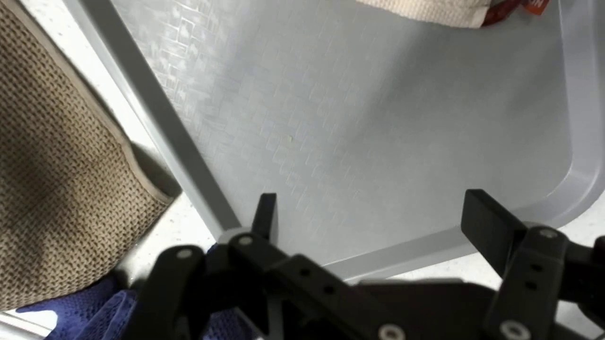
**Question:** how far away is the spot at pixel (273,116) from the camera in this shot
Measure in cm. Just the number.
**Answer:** 25.6

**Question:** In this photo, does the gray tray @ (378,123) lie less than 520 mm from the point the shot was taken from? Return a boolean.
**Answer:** True

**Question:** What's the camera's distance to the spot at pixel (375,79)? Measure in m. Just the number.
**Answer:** 0.241

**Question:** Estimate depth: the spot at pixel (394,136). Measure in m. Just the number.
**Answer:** 0.259

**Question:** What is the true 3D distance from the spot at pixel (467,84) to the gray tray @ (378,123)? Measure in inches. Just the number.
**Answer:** 2.6

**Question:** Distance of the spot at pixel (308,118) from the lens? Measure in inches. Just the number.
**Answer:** 10.1

